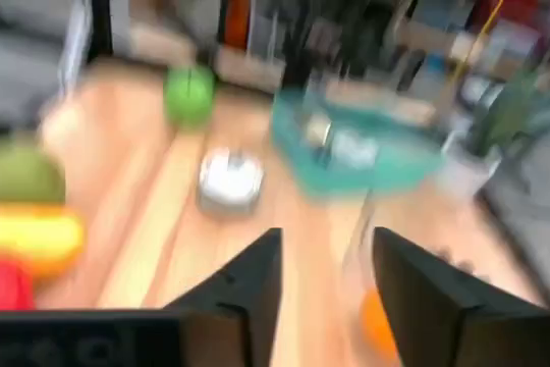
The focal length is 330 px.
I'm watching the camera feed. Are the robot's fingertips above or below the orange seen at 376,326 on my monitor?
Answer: In the picture, the robot's fingertips are above the orange seen at 376,326.
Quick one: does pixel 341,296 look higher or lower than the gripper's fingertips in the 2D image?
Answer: Pixel 341,296 is lower in the 2D image.
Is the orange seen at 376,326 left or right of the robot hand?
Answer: Confirmed: right.
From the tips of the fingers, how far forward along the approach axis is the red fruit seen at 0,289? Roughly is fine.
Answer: Approx. 0.10 metres.
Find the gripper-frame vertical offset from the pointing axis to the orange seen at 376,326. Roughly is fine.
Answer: Shift 0.18 metres down.
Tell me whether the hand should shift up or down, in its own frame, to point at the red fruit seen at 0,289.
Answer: Go down.
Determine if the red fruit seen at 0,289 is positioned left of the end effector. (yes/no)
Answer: yes
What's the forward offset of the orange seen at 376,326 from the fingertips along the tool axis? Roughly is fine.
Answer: It's 0.15 metres.
